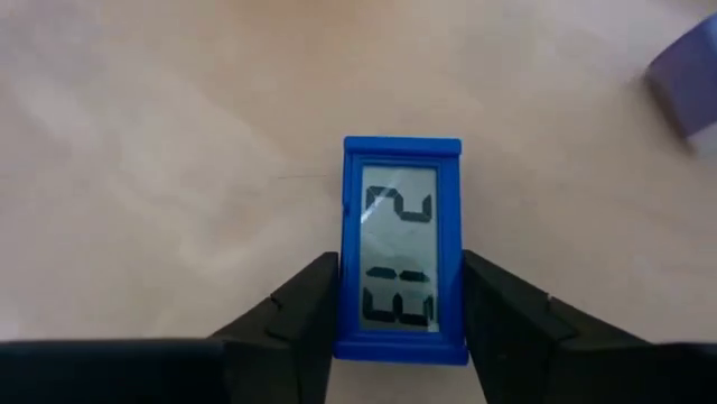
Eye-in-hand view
1. At what distance from the camera does the small blue digital timer located at [400, 253] appear? Measure in cm. Use a full sentence.
Looking through the camera, the small blue digital timer located at [400, 253] is about 9.7 cm away.
2. What's the depth of pixel [389, 345] in this frame? Measure in cm. Tell me briefly.
Pixel [389, 345] appears at a camera distance of 8.8 cm.
3. How much distance separates the camera from pixel [481, 70]? Measure in cm. Tell me briefly.
Measured from the camera, pixel [481, 70] is 12.9 cm away.
4. Pixel [245, 140] is how far from the camera? Measure in cm. Tell me briefly.
Along the camera's viewing axis, pixel [245, 140] is 12.7 cm out.
5. Need depth of pixel [61, 282] from the camera. Measure in cm. Tell me briefly.
Pixel [61, 282] sits 11.7 cm from the camera.
